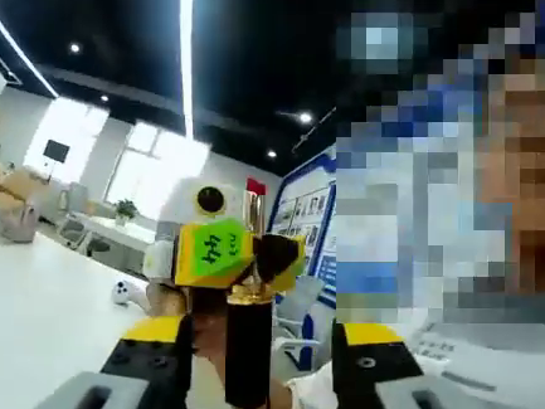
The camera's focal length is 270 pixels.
**The point at (252, 16) or the point at (213, 89): which one is farther away from the camera?**
point at (213, 89)

**How much deeper does the point at (281, 125) sit in the image than the point at (238, 82)? (Unit: feet) No need to be exact. Number only.**
3

**Which of the point at (225, 408) and the point at (277, 29) is at the greater distance from the camera?**
point at (277, 29)

**How far from the camera would you say the point at (314, 91) is? (Unit: feet) No need to be exact. Number only.**
10

**how far apart the point at (281, 125) and the point at (213, 89)
(Unit: feet) No need to be exact. Number only.**
4

**So how far is the point at (314, 91) from the point at (252, 16)? (Unit: feet) No need to be exact. Number only.**
4

